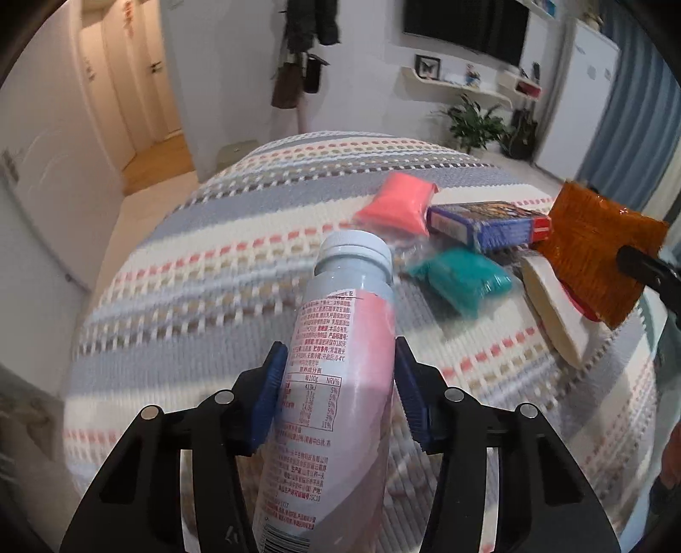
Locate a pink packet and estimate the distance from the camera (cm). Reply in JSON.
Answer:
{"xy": [398, 203], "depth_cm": 18.0}

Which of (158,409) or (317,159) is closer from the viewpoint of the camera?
(158,409)

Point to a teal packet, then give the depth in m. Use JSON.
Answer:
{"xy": [464, 276], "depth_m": 0.140}

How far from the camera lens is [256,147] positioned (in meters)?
1.249

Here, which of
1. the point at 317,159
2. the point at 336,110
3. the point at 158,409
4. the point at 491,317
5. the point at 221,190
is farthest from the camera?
the point at 336,110

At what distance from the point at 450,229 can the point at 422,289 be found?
0.152ft

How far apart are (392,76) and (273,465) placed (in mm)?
1831

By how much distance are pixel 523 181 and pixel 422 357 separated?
0.930 ft

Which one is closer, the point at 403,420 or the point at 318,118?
the point at 403,420

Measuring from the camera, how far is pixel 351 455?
7.2 centimetres

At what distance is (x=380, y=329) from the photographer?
0.101 metres

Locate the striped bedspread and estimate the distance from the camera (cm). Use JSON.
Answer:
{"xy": [213, 297], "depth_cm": 15.4}

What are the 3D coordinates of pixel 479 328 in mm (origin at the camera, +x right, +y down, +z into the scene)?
(89, 30, 152)

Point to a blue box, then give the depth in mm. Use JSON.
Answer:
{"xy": [490, 223], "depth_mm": 145}

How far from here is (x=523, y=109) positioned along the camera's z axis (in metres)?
1.513

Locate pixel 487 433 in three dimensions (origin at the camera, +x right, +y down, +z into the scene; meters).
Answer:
(0.044, 0.046, 0.060)

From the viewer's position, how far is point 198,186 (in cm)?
149.4

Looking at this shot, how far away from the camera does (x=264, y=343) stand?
0.460 feet

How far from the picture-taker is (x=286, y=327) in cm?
14.6

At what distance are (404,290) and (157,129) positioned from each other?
328.0 cm

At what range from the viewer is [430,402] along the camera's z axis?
74 millimetres
